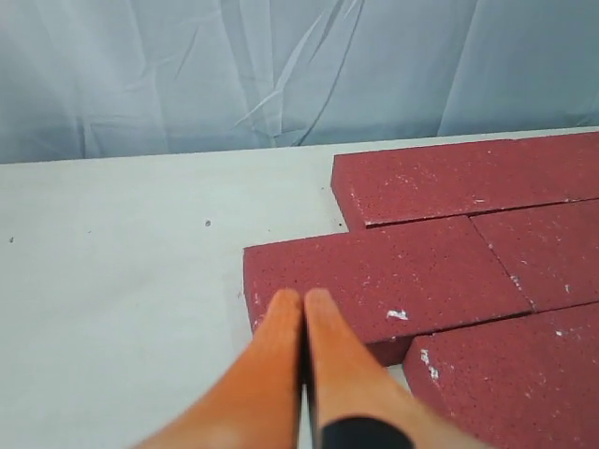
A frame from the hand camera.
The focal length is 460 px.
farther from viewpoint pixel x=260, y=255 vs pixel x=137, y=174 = Pixel x=137, y=174.
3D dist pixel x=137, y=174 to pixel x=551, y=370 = 48.0 centimetres.
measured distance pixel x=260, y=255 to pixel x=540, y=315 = 24.8 centimetres.
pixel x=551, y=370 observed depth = 36.0 centimetres.
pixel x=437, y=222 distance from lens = 47.5 centimetres.
